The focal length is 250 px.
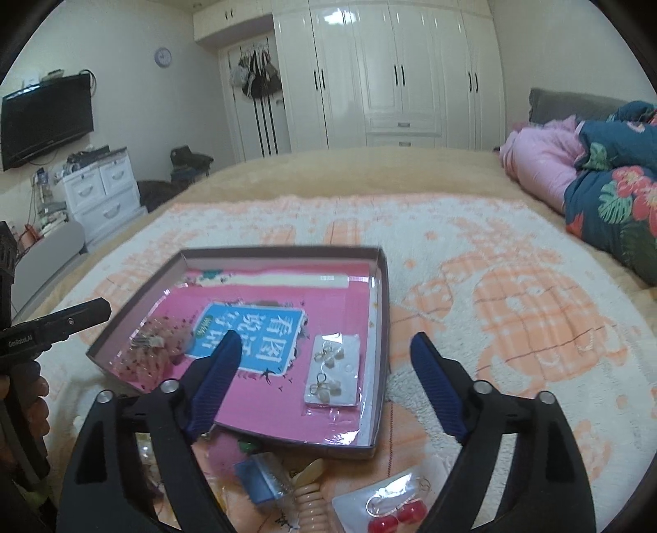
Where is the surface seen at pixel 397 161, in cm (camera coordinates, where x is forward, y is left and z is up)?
(94.3, -29.5, 44.5)

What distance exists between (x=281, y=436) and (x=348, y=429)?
0.049 metres

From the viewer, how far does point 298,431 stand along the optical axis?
0.507 ft

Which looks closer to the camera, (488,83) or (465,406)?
(465,406)

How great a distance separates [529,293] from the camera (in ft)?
0.752

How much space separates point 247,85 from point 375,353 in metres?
3.410

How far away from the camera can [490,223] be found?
39.1 cm

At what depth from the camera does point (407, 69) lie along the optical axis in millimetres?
1785

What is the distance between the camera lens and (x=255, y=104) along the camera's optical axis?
2.625m

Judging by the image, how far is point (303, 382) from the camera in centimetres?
19.1

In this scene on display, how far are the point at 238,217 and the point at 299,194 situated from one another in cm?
17.9

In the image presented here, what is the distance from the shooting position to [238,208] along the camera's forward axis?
1.917 feet

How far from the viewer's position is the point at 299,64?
190.7cm

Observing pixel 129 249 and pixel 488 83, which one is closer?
pixel 129 249

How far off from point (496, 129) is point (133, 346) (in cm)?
305.8

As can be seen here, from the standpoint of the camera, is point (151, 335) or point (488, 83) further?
point (488, 83)

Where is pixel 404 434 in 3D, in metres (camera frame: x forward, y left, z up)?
(0.141, -0.054, -0.115)
